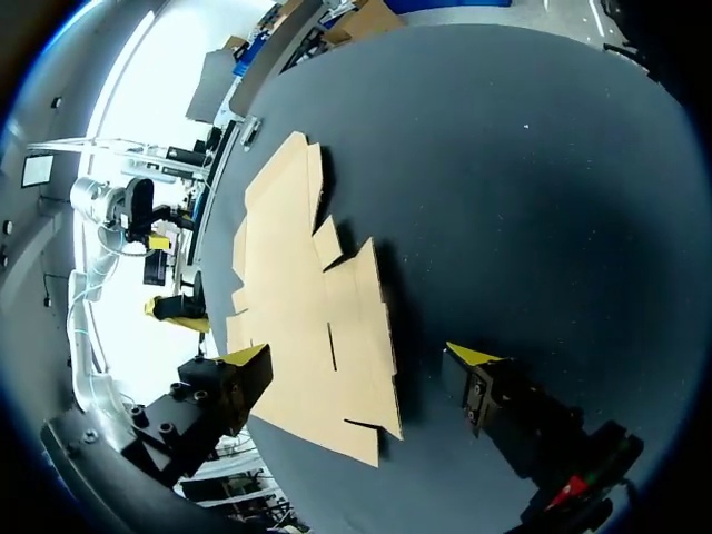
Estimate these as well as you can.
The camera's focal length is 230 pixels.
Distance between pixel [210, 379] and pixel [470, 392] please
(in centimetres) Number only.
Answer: 9.5
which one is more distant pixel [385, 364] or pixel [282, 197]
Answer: pixel [282, 197]
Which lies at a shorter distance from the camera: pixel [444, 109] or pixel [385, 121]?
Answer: pixel [444, 109]
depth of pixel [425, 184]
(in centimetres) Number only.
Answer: 15.5
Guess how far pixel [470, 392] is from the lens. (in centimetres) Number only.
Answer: 7.5
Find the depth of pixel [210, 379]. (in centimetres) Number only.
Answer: 6.0
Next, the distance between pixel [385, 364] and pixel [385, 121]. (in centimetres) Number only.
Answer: 20.6
